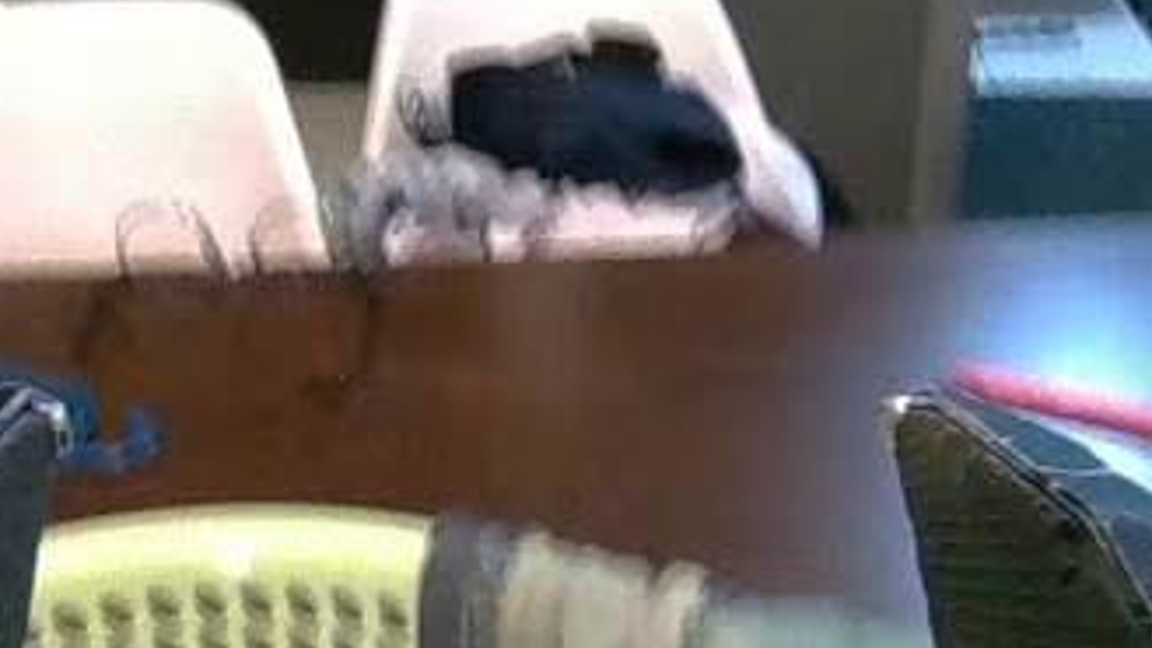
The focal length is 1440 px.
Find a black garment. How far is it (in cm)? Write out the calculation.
Pixel: (572, 113)
Opposite edges: (449, 112), (716, 112)
Apparent span = 716 - 449 = 267 px
True span: about 20.3 cm
Depth = focal length * true span / apparent span = 1440 * 20.3 / 267 = 109.5 cm
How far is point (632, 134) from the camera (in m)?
1.054
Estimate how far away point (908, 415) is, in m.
0.110
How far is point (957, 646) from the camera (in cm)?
10.1
